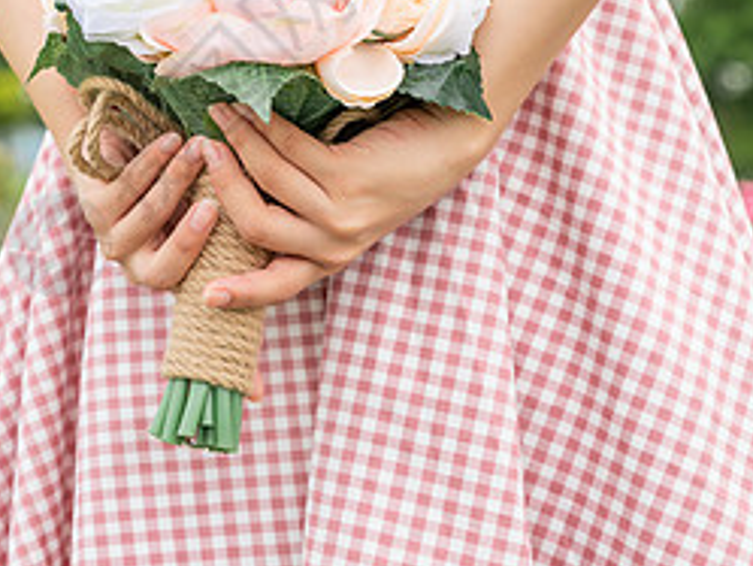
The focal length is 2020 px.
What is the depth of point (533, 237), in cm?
120.3
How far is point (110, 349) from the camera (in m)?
1.204
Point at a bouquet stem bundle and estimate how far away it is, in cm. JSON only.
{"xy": [195, 325], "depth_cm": 110.8}
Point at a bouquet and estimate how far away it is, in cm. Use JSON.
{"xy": [255, 25], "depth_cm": 103.0}
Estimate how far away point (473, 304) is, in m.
1.144
